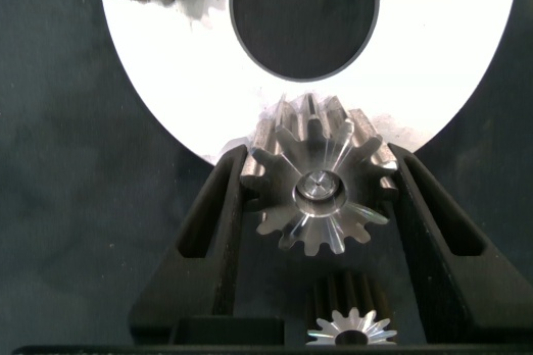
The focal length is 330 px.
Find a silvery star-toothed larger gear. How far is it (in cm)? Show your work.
Location: (319, 166)
Endpoints: (250, 153), (386, 198)
Size in the image = sqrt((386 - 250)**2 + (198 - 153)**2) = 143 px
True size ~ 4.4 cm
Depth = focal length * true size / size in the image = 330 * 4.4 / 143 = 10.2 cm
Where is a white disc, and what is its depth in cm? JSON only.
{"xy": [205, 89], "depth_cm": 12.4}
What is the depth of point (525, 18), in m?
0.115
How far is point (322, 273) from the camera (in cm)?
16.7
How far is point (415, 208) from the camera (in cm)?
8.9
